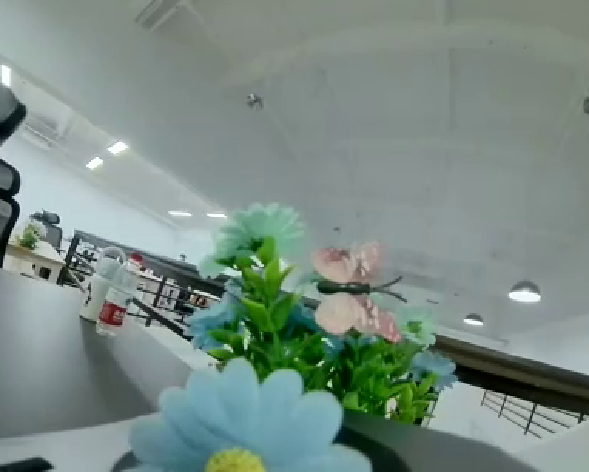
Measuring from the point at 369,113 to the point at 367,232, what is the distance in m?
2.864

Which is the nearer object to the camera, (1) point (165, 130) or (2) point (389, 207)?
(1) point (165, 130)

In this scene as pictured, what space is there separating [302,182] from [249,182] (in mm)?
1197

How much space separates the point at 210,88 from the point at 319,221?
3511mm

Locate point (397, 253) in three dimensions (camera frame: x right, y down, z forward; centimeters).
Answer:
(248.7, 37.7, 552.2)

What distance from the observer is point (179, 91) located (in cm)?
258.2

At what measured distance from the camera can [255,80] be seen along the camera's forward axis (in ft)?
9.442

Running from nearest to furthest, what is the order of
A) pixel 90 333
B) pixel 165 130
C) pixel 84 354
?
pixel 84 354 → pixel 90 333 → pixel 165 130

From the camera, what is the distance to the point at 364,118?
299.5 centimetres

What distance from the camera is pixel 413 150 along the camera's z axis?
123.29 inches

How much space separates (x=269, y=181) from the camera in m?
4.065

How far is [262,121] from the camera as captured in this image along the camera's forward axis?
3.528 metres

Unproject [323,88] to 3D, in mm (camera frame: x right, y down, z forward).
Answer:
(381, -1840, 2783)

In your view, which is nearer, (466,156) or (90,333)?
(90,333)

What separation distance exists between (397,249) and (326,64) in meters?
4.179

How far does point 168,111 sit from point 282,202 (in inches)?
98.14

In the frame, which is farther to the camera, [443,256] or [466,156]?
[443,256]

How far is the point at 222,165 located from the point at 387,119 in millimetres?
2339

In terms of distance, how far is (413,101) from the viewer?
2.522m

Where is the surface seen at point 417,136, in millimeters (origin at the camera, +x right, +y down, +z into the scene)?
(1616, -1340, 2933)

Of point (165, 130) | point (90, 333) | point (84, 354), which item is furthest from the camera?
point (165, 130)

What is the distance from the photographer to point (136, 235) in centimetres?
649.8

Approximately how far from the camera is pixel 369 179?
3.968 meters
